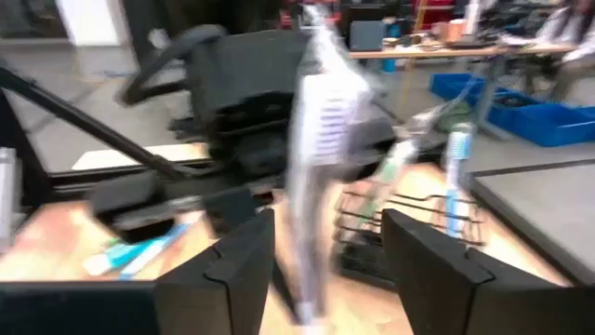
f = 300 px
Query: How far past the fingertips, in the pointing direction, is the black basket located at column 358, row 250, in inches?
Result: 9.2
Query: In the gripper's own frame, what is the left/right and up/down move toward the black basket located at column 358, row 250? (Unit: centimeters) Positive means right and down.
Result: +6.7, +18.2
